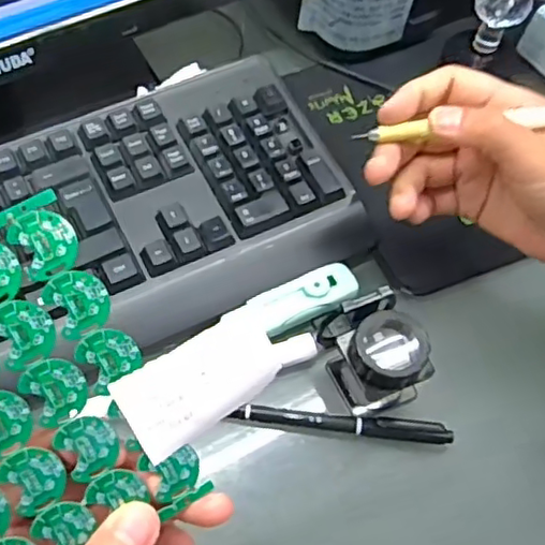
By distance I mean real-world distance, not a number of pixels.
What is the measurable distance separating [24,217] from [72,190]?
0.19m

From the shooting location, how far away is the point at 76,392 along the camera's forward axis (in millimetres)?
209

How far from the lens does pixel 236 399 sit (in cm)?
23.1

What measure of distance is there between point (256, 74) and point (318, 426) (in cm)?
24.4

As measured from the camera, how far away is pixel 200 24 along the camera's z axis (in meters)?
0.53

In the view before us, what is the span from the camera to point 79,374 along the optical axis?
0.21 m

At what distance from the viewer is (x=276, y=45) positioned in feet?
1.74

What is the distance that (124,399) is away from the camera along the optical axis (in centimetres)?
21.4

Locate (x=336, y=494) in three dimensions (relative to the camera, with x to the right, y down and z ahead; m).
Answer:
(0.033, 0.121, 0.350)

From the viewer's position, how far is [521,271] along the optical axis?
417 millimetres

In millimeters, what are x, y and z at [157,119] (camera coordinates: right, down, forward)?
(-78, -97, 426)

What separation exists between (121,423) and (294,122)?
0.29 metres

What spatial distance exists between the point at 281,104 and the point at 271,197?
3.00 inches

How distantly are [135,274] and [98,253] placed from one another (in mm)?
25

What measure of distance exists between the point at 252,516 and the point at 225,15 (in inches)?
15.26

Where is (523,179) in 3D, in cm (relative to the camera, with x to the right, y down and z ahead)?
(11.8, -4.3, 33.5)

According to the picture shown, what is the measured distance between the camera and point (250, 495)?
33.9cm

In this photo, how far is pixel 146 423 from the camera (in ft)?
0.71
